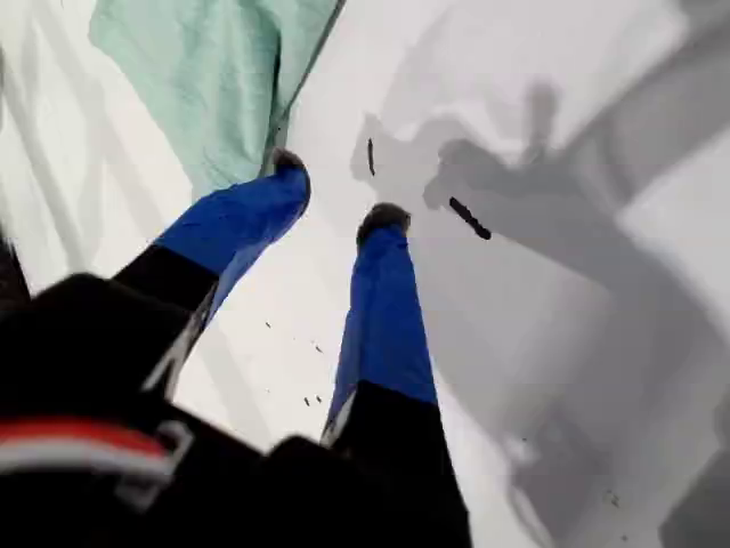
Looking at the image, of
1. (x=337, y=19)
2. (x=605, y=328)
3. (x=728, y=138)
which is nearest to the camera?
(x=728, y=138)

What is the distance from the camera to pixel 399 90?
17.5 cm

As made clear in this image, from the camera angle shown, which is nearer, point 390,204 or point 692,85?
point 692,85

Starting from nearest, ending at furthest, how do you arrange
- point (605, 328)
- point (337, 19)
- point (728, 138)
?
point (728, 138)
point (605, 328)
point (337, 19)

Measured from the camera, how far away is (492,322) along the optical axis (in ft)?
0.56

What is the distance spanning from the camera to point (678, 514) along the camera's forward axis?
14.3 cm

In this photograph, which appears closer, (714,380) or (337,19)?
(714,380)

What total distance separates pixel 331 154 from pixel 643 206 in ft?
0.36

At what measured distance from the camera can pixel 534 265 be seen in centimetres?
15.5

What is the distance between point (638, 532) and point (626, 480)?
15mm

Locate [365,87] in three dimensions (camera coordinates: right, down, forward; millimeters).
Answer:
(1, -62, 185)

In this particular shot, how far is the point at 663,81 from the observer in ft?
0.40

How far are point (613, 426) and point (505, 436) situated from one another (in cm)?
3.6

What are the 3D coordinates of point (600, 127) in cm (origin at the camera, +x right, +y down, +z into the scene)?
(5.7, -3.5, 13.4)

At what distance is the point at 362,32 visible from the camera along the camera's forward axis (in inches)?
7.11

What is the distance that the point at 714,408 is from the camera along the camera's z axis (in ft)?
0.43

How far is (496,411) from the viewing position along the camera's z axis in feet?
0.58

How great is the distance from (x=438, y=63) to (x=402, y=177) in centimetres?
3.7

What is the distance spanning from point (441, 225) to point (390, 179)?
0.99 inches

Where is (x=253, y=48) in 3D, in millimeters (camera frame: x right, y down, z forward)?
(-39, -83, 206)

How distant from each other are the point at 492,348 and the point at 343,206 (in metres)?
0.07

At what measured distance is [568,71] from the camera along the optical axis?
13.6cm
